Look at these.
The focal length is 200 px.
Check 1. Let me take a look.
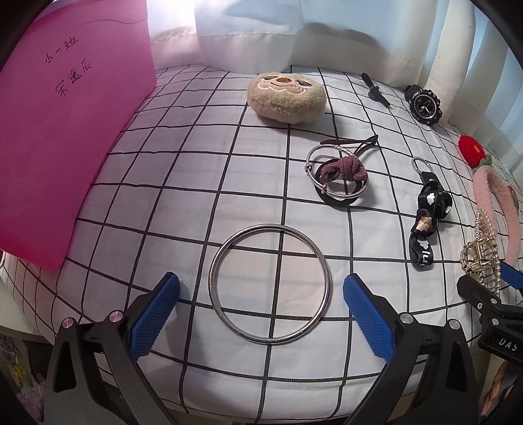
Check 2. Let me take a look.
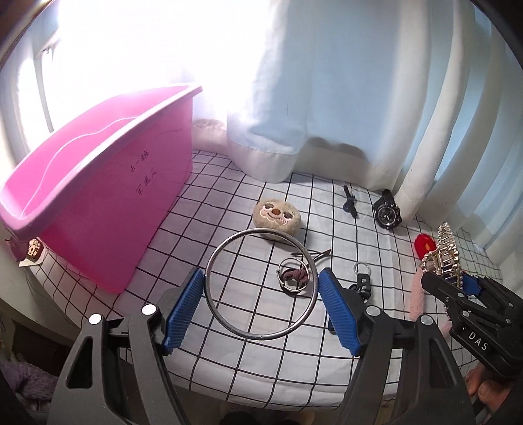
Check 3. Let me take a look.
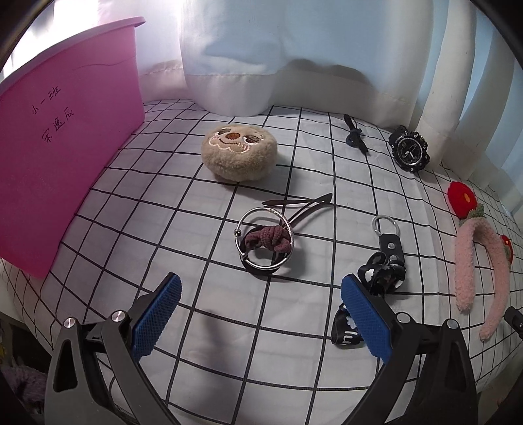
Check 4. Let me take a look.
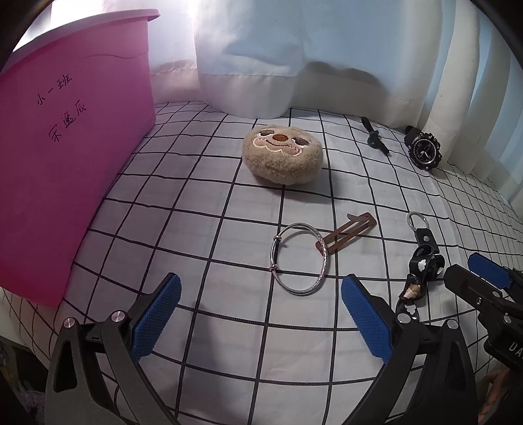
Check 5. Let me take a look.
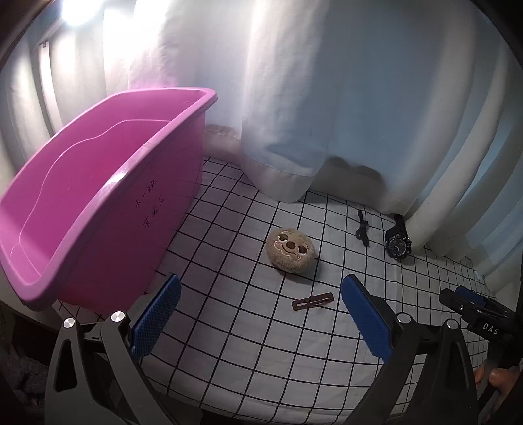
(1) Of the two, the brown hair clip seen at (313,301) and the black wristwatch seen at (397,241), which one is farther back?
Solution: The black wristwatch
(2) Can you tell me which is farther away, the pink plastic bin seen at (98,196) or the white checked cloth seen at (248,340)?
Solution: The white checked cloth
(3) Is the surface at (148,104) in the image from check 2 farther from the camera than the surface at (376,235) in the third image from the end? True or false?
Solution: True
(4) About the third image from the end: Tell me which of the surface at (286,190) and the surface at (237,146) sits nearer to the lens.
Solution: The surface at (237,146)
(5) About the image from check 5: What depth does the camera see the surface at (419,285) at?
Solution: 30.6 cm
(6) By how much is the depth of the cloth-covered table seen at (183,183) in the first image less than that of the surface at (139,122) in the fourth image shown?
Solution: 6.5 cm
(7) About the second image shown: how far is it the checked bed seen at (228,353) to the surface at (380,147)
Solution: 43.9 cm
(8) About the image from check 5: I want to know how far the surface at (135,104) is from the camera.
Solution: 28.6 cm
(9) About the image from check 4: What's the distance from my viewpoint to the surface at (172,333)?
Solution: 10.8 cm
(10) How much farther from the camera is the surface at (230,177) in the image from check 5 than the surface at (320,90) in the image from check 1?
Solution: 26.9 cm
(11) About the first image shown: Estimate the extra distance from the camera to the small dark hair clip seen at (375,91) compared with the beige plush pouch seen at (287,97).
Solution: 7.4 cm
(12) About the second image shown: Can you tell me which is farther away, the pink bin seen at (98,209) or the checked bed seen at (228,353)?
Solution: The checked bed
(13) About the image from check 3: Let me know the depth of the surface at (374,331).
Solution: 6.6 cm
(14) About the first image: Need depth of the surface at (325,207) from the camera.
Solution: 13.7 cm
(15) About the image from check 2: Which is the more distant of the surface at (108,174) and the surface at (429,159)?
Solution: The surface at (429,159)
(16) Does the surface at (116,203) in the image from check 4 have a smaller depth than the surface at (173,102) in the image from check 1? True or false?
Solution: True
